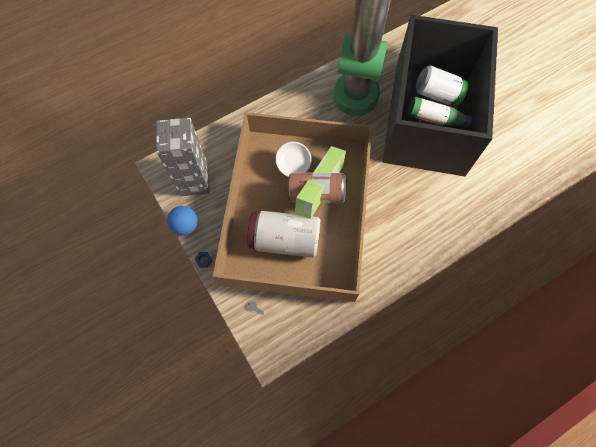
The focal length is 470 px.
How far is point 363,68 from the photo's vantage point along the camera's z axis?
1.046 metres

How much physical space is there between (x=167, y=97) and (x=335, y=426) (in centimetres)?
166.3

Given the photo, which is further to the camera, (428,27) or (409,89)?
(409,89)

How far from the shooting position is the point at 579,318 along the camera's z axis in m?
0.842

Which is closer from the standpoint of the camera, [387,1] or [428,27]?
[387,1]

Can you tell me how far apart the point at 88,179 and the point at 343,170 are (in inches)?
57.52

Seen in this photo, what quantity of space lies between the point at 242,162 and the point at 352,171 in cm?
26.4

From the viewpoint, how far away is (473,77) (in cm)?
118.1

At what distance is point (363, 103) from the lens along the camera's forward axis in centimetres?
116.5

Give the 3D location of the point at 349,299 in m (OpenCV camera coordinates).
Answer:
(0.108, 0.160, 1.000)

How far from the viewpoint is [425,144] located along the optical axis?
3.395 feet

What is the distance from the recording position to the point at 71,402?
1795 millimetres

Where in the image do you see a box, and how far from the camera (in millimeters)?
[182,156], 943 millimeters

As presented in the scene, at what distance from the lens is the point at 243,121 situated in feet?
3.608

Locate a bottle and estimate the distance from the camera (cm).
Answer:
(437, 113), 105.2 cm

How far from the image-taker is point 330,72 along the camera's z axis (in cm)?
124.1

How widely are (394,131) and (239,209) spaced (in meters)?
0.390

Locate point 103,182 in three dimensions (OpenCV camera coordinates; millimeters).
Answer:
(-880, -183, 2132)

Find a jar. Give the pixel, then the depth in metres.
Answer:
[442,86], 1.057 metres

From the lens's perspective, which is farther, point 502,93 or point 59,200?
point 59,200
